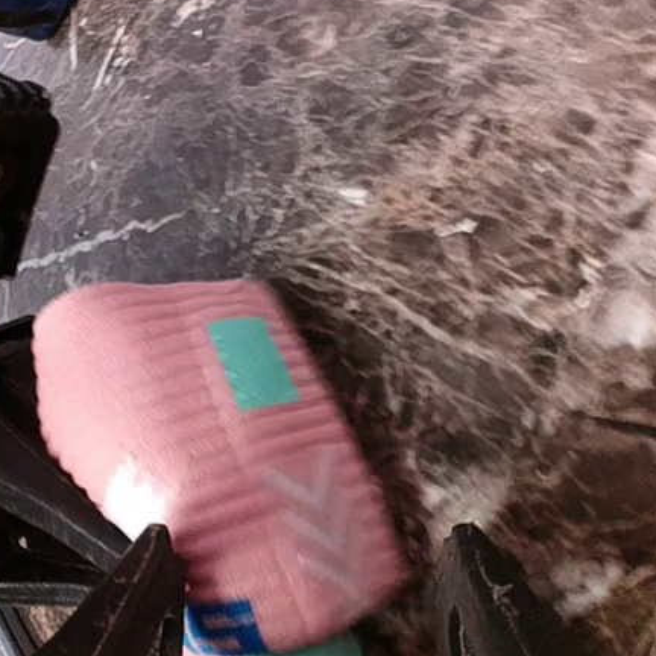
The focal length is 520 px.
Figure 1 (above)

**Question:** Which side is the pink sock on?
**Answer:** left

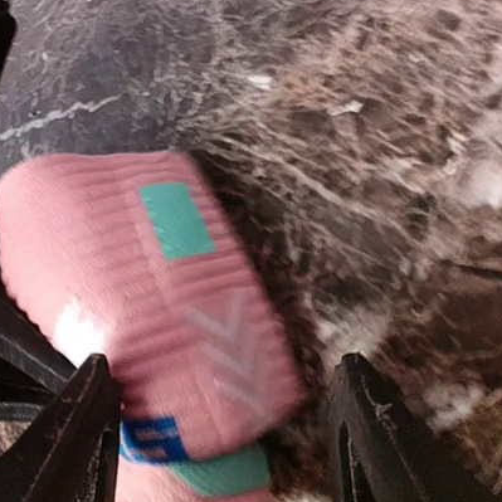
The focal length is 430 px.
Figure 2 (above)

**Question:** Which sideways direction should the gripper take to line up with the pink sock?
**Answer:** left

